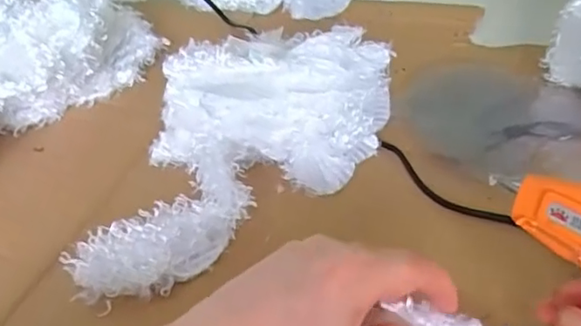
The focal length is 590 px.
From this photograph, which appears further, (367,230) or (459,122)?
(459,122)

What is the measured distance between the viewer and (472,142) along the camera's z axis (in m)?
0.428

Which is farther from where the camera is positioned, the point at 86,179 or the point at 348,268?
the point at 86,179

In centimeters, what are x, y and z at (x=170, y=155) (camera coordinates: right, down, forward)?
(-9.1, -0.6, 44.8)

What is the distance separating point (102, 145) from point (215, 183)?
0.145 meters

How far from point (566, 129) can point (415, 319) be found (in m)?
0.222

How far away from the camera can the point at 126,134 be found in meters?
0.488

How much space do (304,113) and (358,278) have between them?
18.4 cm

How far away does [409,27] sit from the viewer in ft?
1.918

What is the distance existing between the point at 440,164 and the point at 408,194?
36mm

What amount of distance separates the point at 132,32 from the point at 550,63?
381mm

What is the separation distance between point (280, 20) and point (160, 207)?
1.014 feet

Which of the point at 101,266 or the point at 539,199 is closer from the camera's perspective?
the point at 539,199

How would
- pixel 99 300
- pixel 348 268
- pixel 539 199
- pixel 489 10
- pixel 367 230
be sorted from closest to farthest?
pixel 348 268
pixel 539 199
pixel 99 300
pixel 367 230
pixel 489 10

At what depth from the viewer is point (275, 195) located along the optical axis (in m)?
0.407

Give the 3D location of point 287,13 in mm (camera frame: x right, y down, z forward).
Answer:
(-3, -157, 619)

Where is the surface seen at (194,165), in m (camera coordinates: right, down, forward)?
(-0.065, 0.001, 0.402)

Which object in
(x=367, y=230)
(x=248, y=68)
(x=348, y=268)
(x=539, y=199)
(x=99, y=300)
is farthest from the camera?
(x=248, y=68)

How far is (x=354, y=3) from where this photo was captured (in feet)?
2.036

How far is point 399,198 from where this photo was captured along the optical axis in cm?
40.0

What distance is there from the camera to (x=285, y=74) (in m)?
0.432

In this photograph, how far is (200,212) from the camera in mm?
371

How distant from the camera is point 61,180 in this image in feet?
1.483
